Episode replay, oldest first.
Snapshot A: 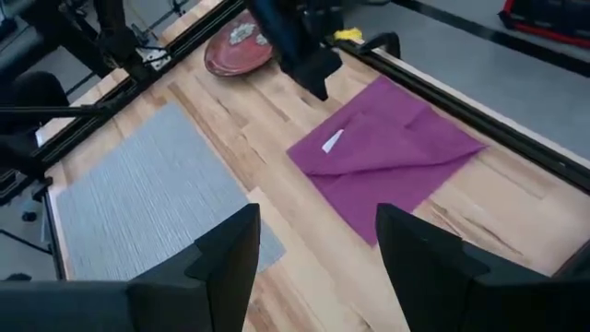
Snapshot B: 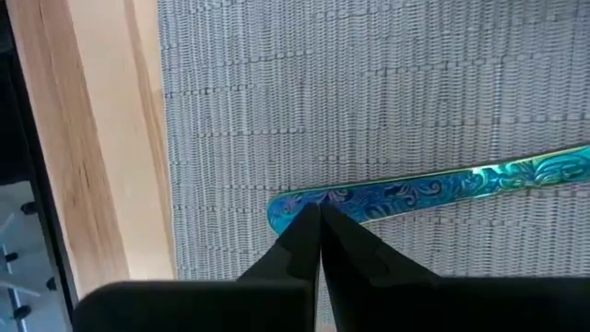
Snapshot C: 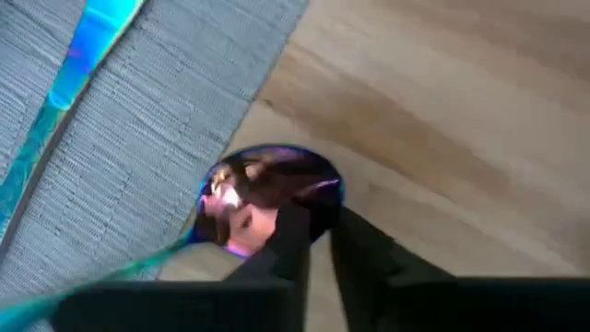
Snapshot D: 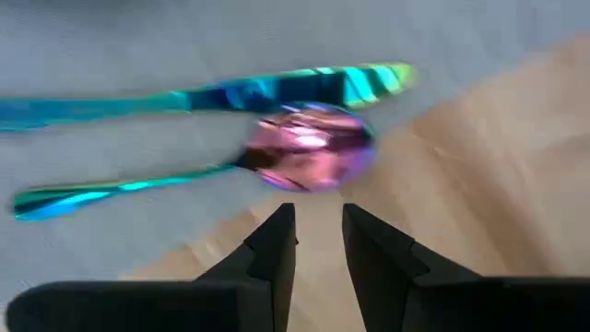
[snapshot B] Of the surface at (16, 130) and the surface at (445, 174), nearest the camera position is the surface at (445, 174).
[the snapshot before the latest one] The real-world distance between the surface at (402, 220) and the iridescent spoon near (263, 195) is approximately 2.1 inches.
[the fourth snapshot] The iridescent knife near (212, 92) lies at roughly 6.1 inches from the camera.
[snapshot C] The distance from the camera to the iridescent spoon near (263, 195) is 4.4 inches.
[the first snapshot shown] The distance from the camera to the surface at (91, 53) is 42.4 inches.
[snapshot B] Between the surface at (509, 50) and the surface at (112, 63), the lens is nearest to the surface at (509, 50).
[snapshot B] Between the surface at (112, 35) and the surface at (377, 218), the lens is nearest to the surface at (377, 218).
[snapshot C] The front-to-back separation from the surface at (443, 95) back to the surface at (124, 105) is 0.9 inches.
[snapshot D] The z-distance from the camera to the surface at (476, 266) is 6.3 inches.
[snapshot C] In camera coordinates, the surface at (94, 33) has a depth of 4.9 inches.
